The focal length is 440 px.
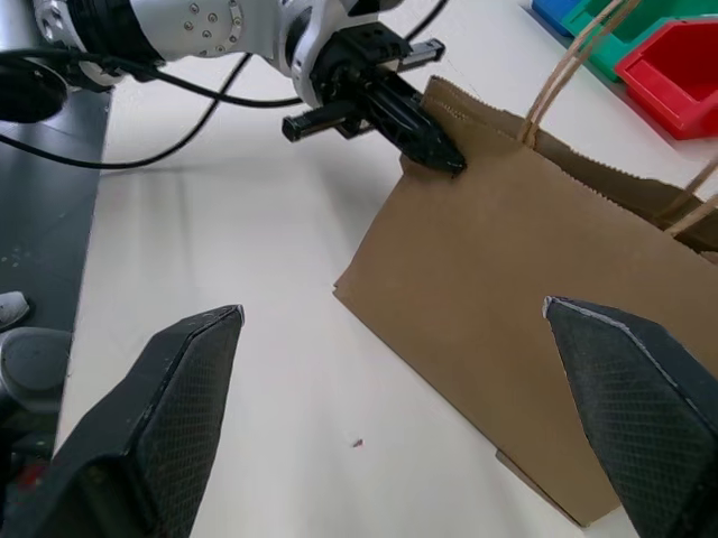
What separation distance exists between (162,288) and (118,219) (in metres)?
0.072

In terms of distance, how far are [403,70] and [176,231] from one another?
195 mm

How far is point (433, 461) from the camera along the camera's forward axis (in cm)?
25.0

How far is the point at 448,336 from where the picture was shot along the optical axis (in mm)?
259

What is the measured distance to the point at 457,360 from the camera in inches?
10.22

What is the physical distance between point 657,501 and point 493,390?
0.625 feet

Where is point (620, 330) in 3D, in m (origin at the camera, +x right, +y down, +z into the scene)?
(0.046, 0.011, 0.076)

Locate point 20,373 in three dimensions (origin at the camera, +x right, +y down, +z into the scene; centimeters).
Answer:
(-27.1, 8.6, 35.5)

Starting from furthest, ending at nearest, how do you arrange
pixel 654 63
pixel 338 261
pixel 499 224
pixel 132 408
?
pixel 654 63 > pixel 338 261 > pixel 499 224 > pixel 132 408

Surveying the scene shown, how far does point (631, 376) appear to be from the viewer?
7.2 cm

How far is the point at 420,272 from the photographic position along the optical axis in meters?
0.259

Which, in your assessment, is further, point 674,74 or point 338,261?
point 674,74

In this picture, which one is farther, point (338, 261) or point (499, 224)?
point (338, 261)

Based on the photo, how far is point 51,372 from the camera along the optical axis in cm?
36.7

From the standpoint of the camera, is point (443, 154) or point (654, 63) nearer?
point (443, 154)

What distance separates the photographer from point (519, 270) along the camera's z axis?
215mm

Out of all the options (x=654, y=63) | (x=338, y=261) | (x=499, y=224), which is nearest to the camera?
(x=499, y=224)

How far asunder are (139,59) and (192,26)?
0.136 feet

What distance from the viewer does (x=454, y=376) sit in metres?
0.264

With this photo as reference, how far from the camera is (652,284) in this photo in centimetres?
17.6

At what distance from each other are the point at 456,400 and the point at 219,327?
0.704 ft

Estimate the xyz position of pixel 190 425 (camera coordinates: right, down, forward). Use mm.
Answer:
(-26, 25, 71)

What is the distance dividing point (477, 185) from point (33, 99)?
0.264 meters
